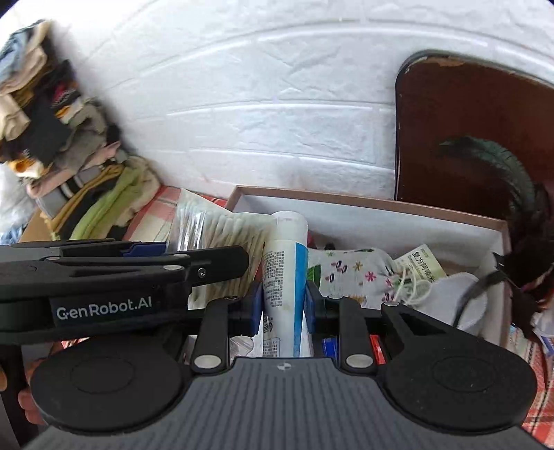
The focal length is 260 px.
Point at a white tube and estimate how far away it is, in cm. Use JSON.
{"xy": [285, 252], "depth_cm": 12.2}
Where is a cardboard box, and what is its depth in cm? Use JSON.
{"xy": [462, 241], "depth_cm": 22.5}
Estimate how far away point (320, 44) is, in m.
0.172
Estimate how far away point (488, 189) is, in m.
0.185
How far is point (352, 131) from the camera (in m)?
0.239
